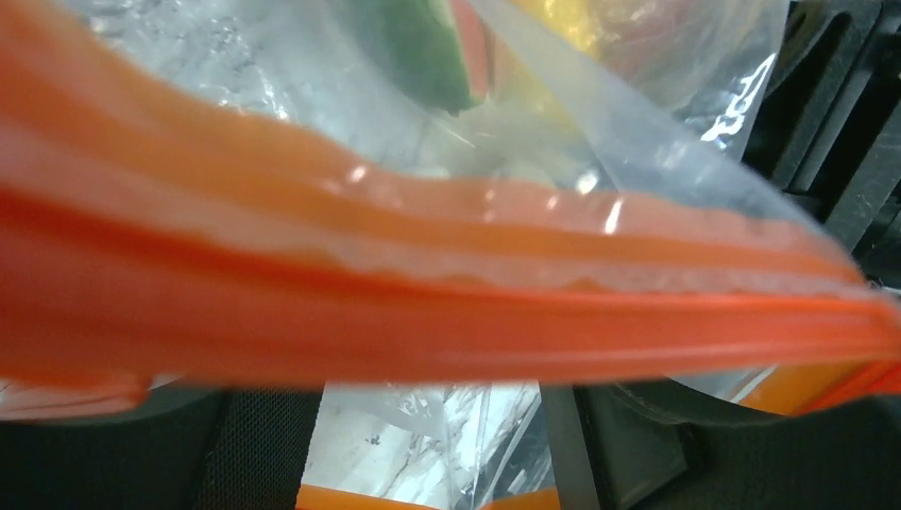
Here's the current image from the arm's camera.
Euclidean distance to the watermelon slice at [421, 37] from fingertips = 88 millimetres.
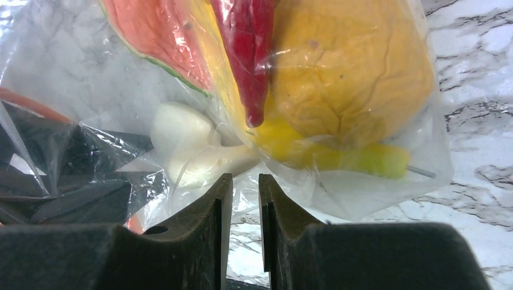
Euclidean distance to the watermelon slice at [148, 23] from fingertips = 95 millimetres.
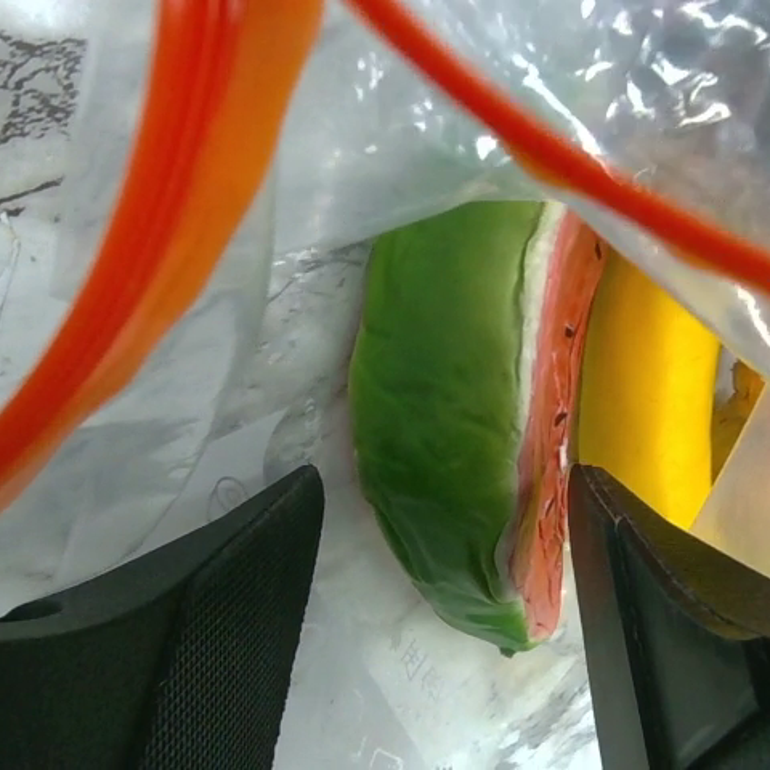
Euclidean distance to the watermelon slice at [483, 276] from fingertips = 45 millimetres.
